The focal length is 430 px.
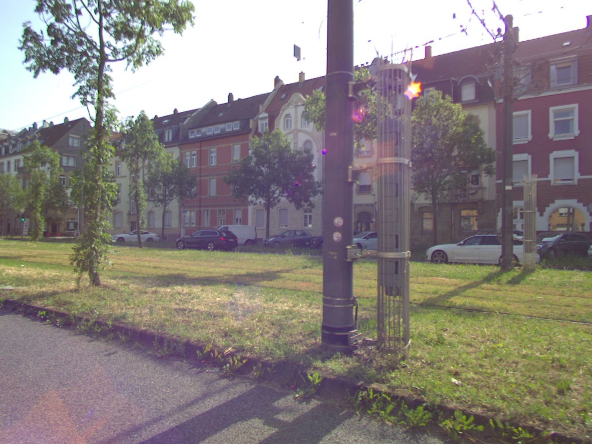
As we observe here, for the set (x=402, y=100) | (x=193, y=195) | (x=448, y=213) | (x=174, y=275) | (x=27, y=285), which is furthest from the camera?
(x=193, y=195)

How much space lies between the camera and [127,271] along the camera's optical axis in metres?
14.0

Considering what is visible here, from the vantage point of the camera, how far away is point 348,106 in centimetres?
469

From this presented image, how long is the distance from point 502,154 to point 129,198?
52634mm

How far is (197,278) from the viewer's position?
1173cm

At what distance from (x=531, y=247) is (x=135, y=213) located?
1985 inches

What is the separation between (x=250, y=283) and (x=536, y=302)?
6019 mm

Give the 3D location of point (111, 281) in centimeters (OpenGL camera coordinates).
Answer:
(-457, -142, -1043)

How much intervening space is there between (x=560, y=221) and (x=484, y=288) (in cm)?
3074

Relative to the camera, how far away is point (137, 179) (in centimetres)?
5771

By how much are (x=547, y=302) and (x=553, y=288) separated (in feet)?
8.00

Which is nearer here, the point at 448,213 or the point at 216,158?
the point at 448,213

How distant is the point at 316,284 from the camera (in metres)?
10.8

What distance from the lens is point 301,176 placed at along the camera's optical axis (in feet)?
113

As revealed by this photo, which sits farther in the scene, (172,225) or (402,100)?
(172,225)

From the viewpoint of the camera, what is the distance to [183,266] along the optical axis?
16.1 meters

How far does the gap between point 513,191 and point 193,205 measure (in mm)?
41513

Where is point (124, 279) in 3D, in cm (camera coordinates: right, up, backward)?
(-446, -145, -1098)

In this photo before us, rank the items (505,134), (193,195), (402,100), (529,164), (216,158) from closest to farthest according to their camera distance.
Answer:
1. (402,100)
2. (505,134)
3. (529,164)
4. (193,195)
5. (216,158)

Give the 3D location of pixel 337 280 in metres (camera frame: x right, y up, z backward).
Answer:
(1.08, -1.50, -11.69)

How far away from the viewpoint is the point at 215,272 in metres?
13.7

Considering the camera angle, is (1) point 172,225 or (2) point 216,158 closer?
(2) point 216,158

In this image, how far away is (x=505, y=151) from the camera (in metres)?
14.7
